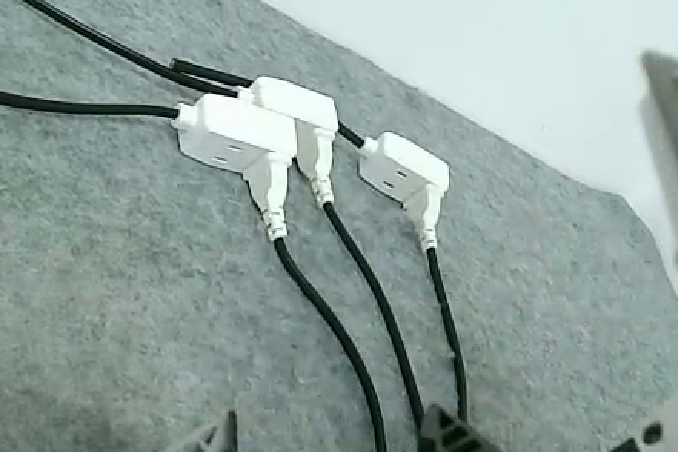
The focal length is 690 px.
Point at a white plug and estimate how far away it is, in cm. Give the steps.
Position in the image: (398, 168)
Opposite edges: (394, 197), (440, 159)
Size in the image = sqrt((440 - 394)^2 + (197 - 159)^2) = 60 px
Physical size: about 3.6 cm
Depth = focal length * physical size / size in the image = 690 * 3.6 / 60 = 41.4 cm
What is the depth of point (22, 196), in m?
0.249
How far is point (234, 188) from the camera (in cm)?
33.0
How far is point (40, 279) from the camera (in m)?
0.234
